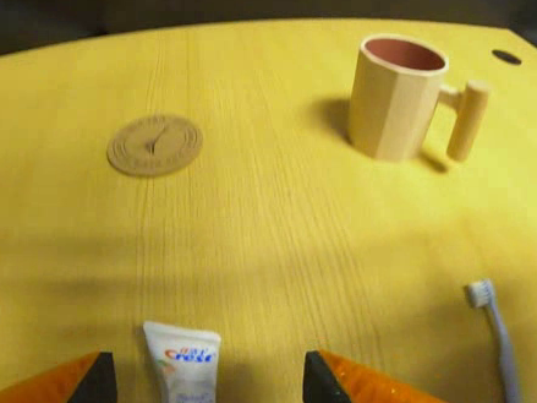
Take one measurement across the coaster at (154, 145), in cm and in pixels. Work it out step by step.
Real size ~ 9.2 cm
Edges: (108, 146), (201, 146)
Apparent size = 201 - 108 = 93 px
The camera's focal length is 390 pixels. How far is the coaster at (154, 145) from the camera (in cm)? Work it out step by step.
Distance from the camera = focal length * real size / apparent size = 390 * 9.2 / 93 = 38.6 cm
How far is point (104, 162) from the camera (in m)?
0.36
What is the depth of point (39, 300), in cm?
25.3
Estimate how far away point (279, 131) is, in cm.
38.0
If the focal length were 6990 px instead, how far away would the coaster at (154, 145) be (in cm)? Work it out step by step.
Distance from the camera = focal length * real size / apparent size = 6990 * 9.2 / 93 = 691.5 cm
